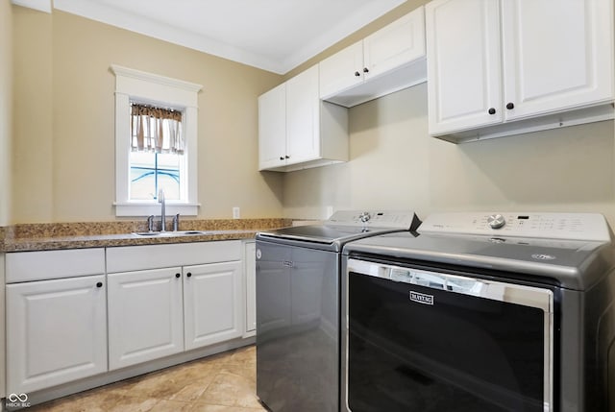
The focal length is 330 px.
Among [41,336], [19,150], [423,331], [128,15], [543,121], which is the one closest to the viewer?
[423,331]

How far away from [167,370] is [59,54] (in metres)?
2.29

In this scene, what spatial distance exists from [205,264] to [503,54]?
6.88 ft

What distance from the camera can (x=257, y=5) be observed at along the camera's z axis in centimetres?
237

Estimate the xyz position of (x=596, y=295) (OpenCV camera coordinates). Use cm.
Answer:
(75, 23, 85)

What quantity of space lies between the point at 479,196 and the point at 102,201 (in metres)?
2.53

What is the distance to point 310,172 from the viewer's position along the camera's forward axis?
299 cm

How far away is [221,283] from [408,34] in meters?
2.01

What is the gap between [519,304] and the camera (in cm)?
88

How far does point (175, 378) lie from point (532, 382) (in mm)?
1977

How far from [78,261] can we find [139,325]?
529mm

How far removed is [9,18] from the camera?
198 centimetres

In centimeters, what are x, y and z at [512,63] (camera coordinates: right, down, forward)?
(87, -61, 139)

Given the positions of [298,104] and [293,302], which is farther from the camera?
[298,104]

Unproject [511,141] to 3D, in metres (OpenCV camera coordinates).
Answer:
(1.04, -0.33, 1.67)

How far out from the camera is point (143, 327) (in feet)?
6.73

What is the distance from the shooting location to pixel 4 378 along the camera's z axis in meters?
1.65

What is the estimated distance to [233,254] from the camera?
2445 millimetres

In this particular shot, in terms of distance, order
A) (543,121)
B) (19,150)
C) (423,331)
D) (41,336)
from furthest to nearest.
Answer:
(19,150) > (41,336) > (543,121) > (423,331)

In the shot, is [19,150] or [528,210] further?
[19,150]

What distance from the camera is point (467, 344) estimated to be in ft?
3.23

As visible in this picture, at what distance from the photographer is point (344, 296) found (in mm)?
1373

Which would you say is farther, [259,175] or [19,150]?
[259,175]
